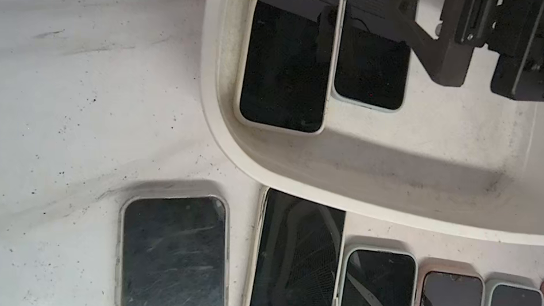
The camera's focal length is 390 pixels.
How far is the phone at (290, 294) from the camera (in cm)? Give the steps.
True span ≈ 6.8 cm
Edges: (251, 288), (332, 301)
Span in the image = √((332 - 251)² + (301 - 288)²) = 82 px
Depth = focal length × true span / span in the image = 390 × 6.8 / 82 = 32.3 cm
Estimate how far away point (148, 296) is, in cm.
27.3
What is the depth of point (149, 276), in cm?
27.3
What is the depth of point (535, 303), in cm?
40.1
